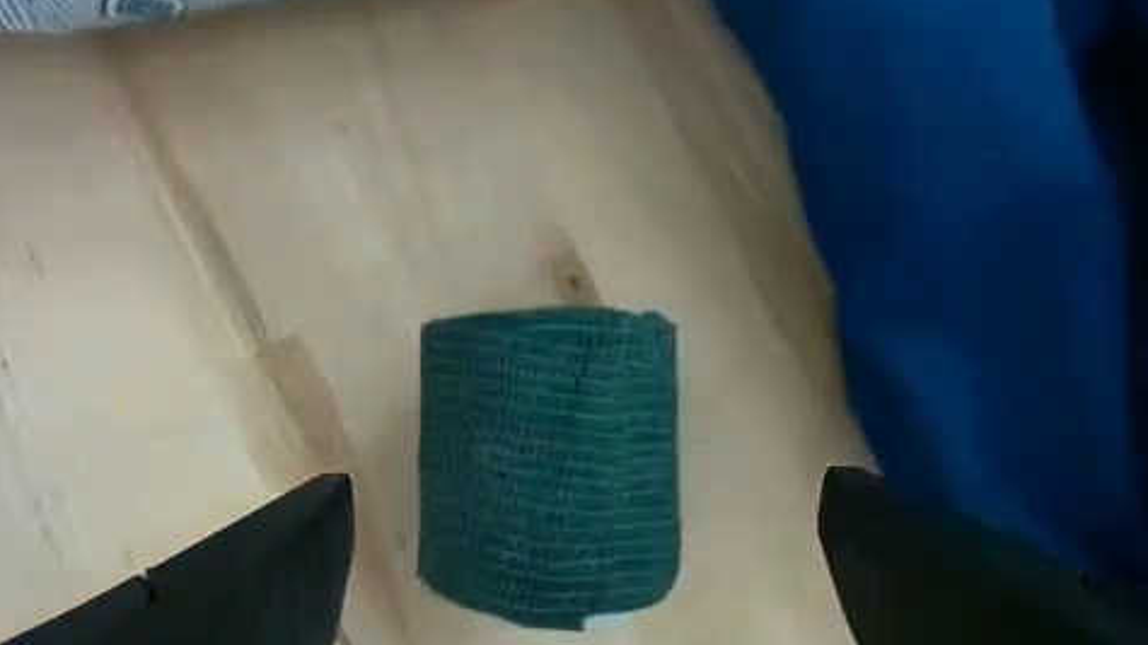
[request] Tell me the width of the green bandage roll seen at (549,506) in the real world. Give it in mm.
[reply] About 45 millimeters.
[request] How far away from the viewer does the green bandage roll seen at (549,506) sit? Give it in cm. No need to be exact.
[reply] Roughly 13 centimeters.
